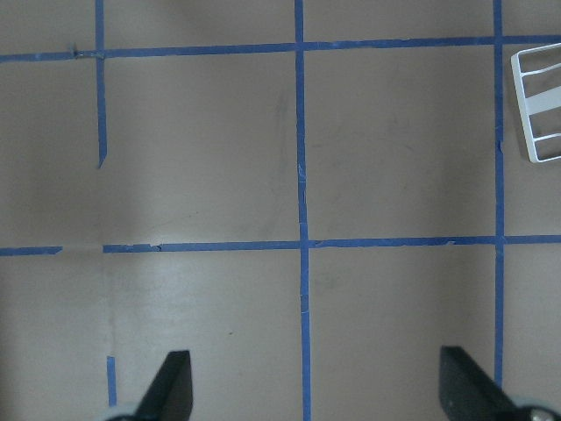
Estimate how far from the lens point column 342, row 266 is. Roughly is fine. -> approx. 502 mm
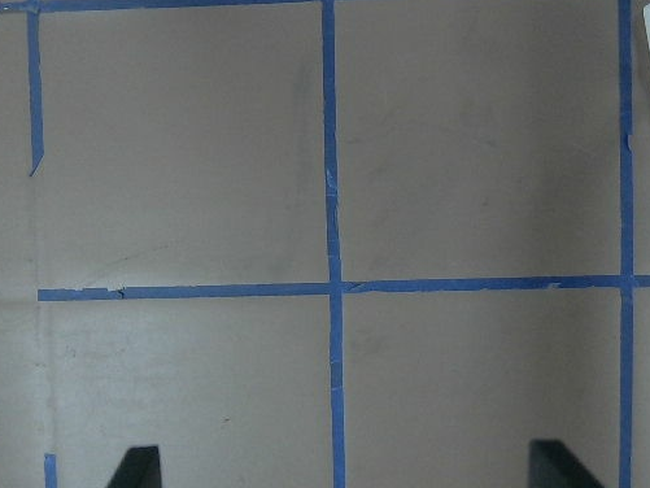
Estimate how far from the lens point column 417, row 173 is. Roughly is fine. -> approx. 497 mm
